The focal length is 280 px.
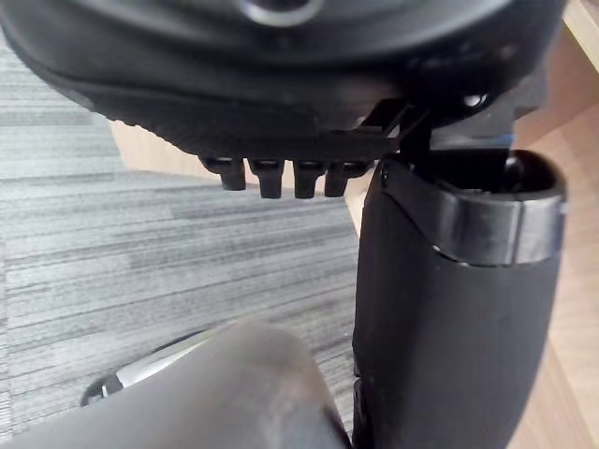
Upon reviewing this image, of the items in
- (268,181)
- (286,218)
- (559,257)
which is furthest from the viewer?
(286,218)

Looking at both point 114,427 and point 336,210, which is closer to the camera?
point 114,427

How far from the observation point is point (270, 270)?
1.809 feet

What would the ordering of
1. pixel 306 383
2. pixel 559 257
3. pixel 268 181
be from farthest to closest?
pixel 268 181, pixel 306 383, pixel 559 257

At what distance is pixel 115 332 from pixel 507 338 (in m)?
0.53

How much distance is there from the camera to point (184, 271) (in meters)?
0.50

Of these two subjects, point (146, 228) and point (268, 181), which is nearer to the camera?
point (268, 181)

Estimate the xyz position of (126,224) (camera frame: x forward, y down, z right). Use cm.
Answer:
(49.1, -2.5, -32.0)

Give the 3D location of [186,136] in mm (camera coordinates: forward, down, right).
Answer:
(71, -26, -31)

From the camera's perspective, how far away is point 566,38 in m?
0.28

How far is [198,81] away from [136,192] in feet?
1.84

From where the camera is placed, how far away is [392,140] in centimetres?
7.7

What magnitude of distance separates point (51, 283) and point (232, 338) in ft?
1.58

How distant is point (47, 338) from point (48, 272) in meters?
0.10

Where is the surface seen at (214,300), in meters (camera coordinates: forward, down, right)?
(0.498, 0.108, -0.170)

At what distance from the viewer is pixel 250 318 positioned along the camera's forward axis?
0.51 meters

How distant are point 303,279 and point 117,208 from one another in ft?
1.18

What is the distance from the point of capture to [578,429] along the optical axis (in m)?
0.59

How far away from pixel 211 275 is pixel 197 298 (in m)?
0.05

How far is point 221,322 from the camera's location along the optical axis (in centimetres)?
49.1

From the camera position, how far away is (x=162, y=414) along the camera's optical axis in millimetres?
63

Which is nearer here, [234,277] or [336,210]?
[234,277]

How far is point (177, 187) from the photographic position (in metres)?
0.55
